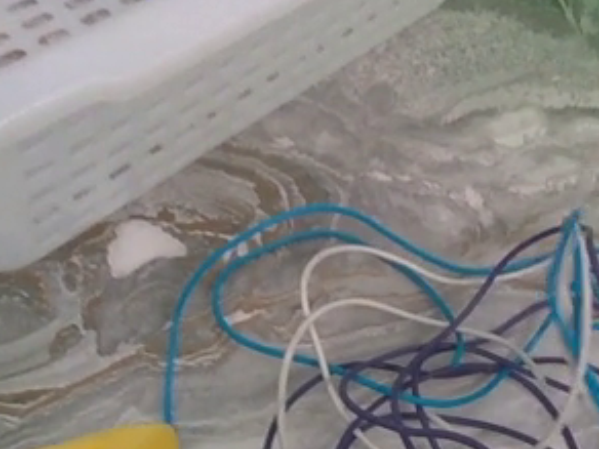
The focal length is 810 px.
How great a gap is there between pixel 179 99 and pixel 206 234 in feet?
0.192

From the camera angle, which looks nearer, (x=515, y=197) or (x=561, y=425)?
(x=561, y=425)

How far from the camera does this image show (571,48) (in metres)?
0.301

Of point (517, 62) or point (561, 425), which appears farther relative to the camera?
point (517, 62)

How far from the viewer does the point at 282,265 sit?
0.806 ft

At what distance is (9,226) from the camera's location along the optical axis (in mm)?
202

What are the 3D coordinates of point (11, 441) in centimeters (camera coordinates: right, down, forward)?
(-7.0, 5.3, 21.7)

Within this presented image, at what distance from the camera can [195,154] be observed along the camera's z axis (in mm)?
250

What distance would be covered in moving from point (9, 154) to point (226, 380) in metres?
0.088

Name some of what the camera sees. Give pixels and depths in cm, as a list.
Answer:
- white basket (241, 64): 21.1 cm

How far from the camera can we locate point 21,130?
14.1 centimetres

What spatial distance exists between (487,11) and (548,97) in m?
0.047

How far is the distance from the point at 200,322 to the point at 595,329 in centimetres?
11.7

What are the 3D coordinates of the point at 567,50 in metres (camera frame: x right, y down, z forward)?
(0.104, -0.068, 0.300)

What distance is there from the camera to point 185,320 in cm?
23.6

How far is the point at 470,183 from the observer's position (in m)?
0.264

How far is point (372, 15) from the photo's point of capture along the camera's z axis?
0.252m

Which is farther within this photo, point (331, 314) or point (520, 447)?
point (331, 314)
